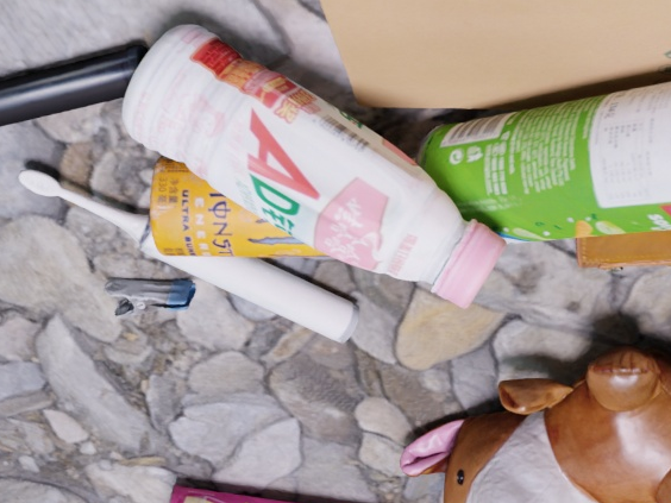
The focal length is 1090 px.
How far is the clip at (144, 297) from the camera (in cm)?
68.1
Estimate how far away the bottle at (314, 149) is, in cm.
54.4
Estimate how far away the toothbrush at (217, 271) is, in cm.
65.2
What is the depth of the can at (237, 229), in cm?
60.4
